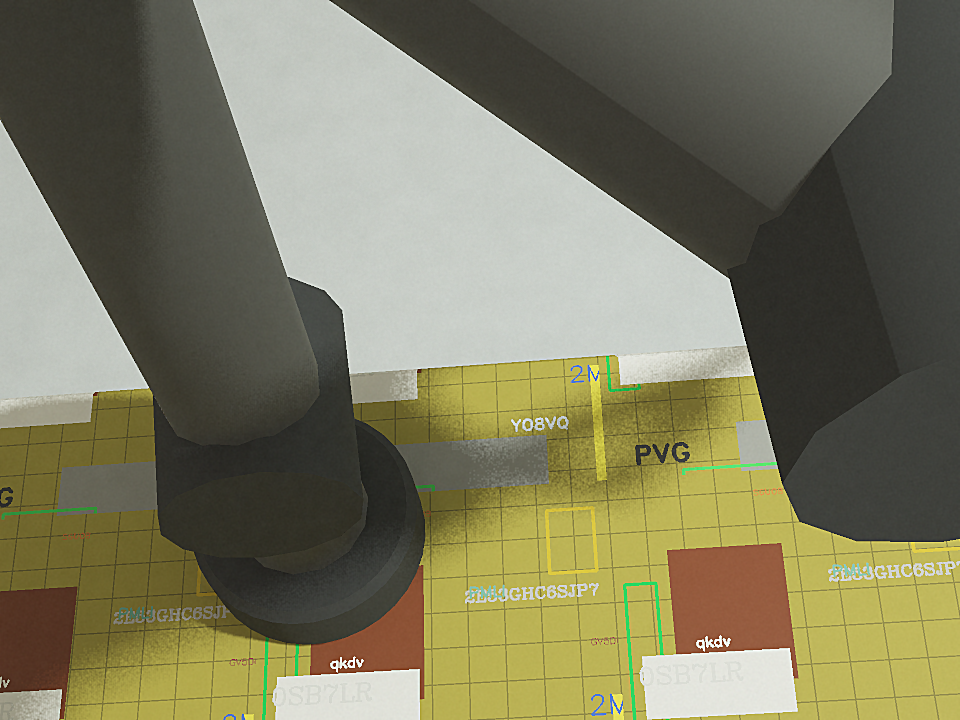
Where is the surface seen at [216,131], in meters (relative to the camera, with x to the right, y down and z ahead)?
(-0.071, -0.062, 0.419)

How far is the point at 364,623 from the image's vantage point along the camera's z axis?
66.4 centimetres

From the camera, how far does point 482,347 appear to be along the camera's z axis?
1761mm

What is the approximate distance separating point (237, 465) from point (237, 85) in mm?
1510

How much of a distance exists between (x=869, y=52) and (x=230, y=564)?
0.481 m

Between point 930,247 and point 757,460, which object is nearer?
point 930,247

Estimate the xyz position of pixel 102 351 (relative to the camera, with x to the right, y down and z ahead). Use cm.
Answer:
(-44.0, -1.0, 180.9)

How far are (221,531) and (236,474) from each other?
0.046 meters

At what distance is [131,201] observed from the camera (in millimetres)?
411

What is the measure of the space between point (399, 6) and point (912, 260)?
0.288 feet

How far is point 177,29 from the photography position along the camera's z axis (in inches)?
15.01

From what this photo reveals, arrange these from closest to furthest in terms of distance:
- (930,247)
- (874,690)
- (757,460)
(930,247) → (874,690) → (757,460)

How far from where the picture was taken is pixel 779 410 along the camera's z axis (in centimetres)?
22.9

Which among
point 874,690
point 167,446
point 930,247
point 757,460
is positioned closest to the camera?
point 930,247

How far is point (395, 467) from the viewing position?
66.9cm

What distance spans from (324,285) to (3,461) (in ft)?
3.612

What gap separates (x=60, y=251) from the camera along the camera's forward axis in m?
1.884

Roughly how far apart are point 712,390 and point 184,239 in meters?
0.339

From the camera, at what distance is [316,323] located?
1.899 ft

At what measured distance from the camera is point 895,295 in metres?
0.209

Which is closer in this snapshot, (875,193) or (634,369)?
(875,193)

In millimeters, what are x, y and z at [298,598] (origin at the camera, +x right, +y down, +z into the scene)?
(-75, 99, 645)
